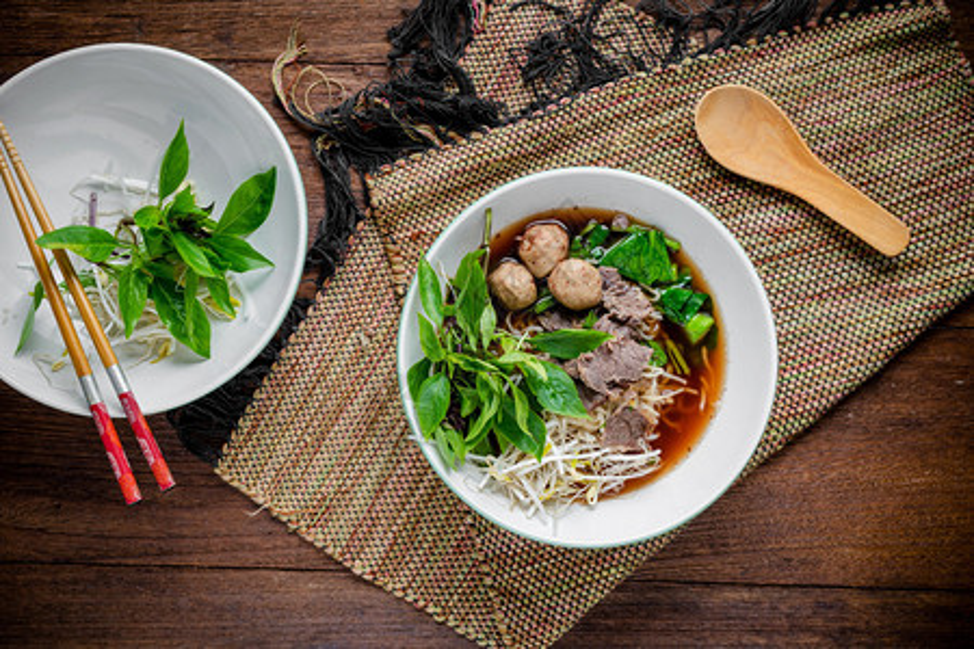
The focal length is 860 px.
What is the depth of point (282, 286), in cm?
46.0
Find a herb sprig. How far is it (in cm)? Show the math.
Pixel: (176, 249)
Edges: (27, 332), (273, 197)
Size in the image = sqrt((273 - 27)^2 + (332 - 197)^2) = 281 px
Real size ≈ 14.0 cm
Depth = focal length * real size / size in the image = 860 * 14.0 / 281 = 42.8 cm
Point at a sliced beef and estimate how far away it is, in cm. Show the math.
Pixel: (613, 364)
Edges: (578, 377), (650, 351)
Size in the image = sqrt((650 - 578)^2 + (377 - 351)^2) = 77 px
Real size ≈ 4.0 cm
Depth = focal length * real size / size in the image = 860 * 4.0 / 77 = 44.7 cm
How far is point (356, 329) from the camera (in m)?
0.492
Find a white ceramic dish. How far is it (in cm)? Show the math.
Pixel: (736, 336)
Edges: (585, 167), (667, 531)
Size in the image = sqrt((667 - 585)^2 + (531 - 167)^2) = 373 px
Real size ≈ 19.5 cm
Depth = focal length * real size / size in the image = 860 * 19.5 / 373 = 45.0 cm
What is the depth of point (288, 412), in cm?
49.5
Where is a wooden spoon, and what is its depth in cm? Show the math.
Pixel: (788, 163)
Edges: (700, 100), (903, 247)
Size in the image = sqrt((903 - 700)^2 + (247 - 100)^2) = 251 px
Real size ≈ 14.0 cm
Depth = focal length * real size / size in the image = 860 * 14.0 / 251 = 48.0 cm
